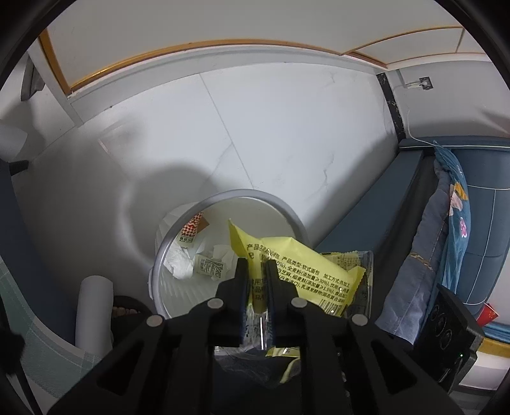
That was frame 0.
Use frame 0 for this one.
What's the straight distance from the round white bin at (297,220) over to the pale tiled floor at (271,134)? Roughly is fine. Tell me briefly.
About 318 mm.
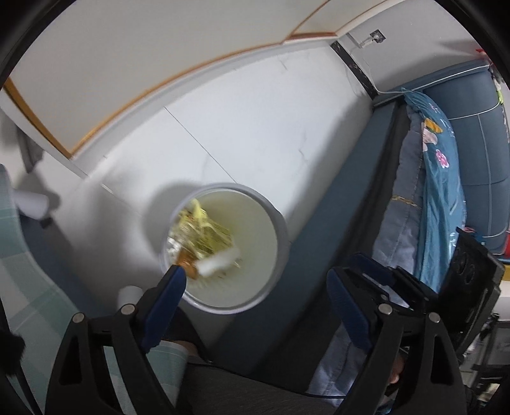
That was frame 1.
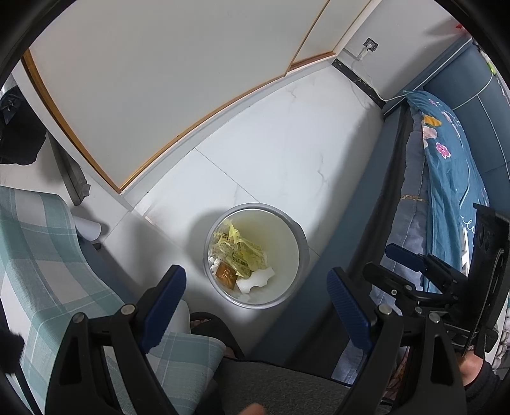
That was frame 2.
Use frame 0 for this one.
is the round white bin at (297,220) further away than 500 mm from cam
Nope
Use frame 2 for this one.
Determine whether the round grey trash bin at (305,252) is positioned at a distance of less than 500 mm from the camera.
Yep
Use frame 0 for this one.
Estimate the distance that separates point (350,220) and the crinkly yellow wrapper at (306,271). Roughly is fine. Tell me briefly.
Roughly 524 mm.
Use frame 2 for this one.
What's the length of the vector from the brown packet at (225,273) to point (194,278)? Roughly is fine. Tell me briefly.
111 mm
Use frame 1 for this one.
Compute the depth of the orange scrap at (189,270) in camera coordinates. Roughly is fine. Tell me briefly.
Roughly 369 mm.
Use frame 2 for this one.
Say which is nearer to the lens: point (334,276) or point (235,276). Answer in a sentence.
Point (334,276) is in front.
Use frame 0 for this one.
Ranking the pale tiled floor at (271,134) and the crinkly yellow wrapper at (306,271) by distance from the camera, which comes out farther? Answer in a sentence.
It would be the pale tiled floor.
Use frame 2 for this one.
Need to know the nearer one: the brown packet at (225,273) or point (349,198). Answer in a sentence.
The brown packet at (225,273) sits closer.
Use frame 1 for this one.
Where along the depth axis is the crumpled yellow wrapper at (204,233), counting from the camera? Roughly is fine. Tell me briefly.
Approximately 375 mm.
